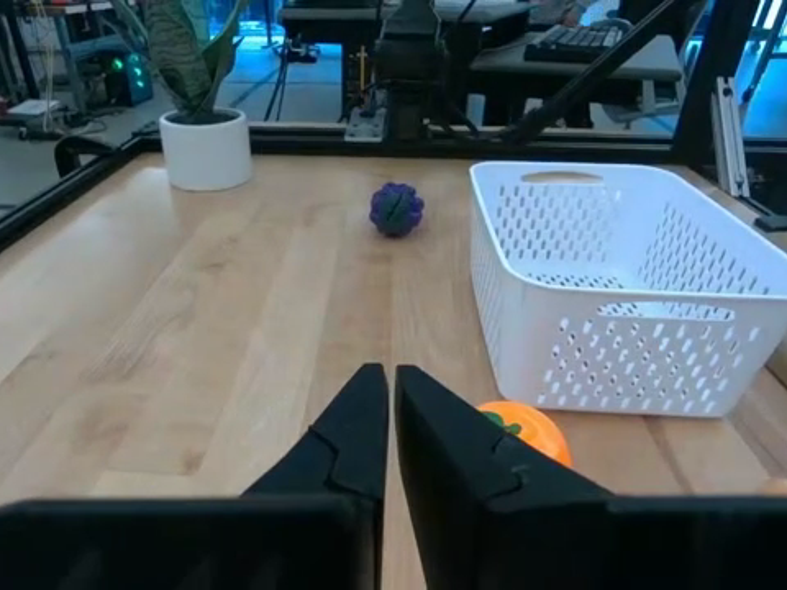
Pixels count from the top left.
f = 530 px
Operator: The gripper needs to line up with the orange near (532, 425); what side-to-side move does that take (meters)? Number only. Positive means right.
Robot: 0.071
Operator: Tell me how far into the scene the orange near (532, 425) sits, measured from the camera. Measure in meters. Number only.
Robot: 0.231
